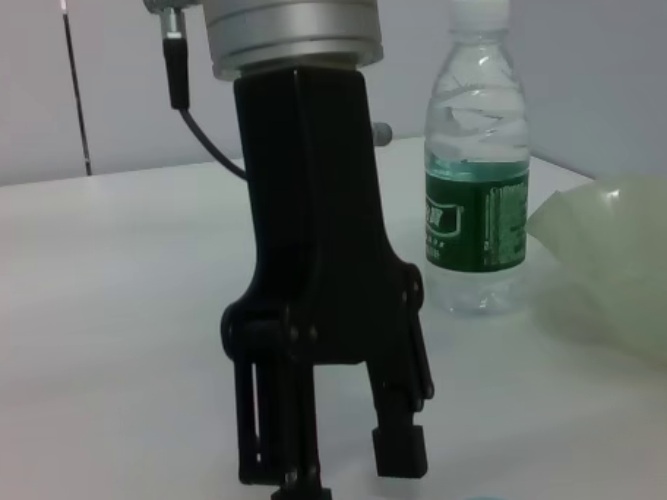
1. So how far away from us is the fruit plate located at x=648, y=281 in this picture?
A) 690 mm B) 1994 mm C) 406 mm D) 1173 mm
C) 406 mm
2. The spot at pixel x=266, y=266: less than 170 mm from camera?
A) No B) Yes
A) No
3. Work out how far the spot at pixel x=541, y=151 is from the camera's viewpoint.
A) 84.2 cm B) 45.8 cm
A) 84.2 cm
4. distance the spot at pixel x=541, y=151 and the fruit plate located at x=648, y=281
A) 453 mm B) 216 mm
A) 453 mm
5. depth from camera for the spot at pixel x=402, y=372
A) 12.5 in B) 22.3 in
A) 12.5 in
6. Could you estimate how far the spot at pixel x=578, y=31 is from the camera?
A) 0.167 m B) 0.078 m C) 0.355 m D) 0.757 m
D) 0.757 m
